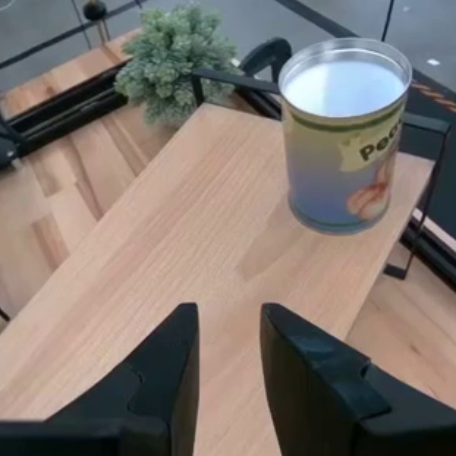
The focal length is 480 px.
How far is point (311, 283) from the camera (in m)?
0.296
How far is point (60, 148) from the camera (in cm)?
66.9
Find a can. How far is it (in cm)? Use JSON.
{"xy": [345, 79], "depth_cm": 25.2}
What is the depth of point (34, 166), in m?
0.658
